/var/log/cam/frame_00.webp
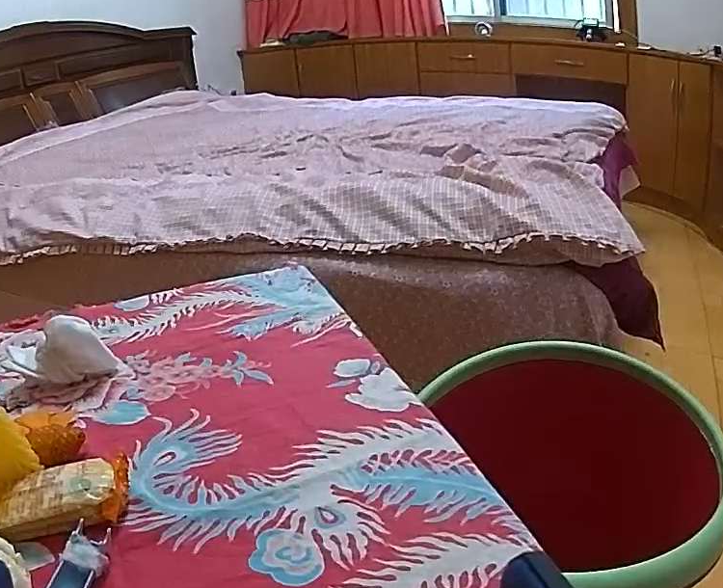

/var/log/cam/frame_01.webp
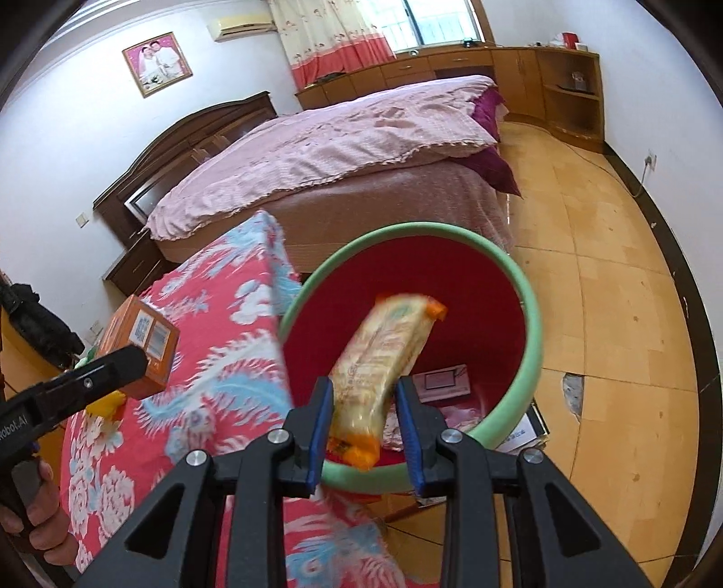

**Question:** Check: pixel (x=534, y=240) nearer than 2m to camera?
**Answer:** yes

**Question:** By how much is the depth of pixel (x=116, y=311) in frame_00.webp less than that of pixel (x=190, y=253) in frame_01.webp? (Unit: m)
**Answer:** 0.778m

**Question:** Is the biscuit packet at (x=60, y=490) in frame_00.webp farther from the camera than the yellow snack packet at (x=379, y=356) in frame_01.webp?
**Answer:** yes

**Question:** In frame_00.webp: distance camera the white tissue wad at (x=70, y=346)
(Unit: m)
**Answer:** ~0.381m

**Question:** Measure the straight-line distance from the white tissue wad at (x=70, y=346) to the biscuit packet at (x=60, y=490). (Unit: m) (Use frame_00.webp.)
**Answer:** ~0.146m

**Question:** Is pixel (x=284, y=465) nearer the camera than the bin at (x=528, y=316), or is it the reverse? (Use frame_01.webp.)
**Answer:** pixel (x=284, y=465)

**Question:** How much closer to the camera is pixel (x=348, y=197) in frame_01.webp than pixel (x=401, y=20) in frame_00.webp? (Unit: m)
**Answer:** 2.569m

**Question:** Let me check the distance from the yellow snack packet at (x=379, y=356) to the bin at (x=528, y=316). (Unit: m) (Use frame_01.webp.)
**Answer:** ~0.111m

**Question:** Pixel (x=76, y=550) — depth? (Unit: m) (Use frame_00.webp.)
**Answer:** ~0.233m

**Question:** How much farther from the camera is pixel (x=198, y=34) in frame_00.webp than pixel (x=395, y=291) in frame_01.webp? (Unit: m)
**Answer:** 2.838m

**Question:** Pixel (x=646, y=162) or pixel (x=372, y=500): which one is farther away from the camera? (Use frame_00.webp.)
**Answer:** pixel (x=646, y=162)

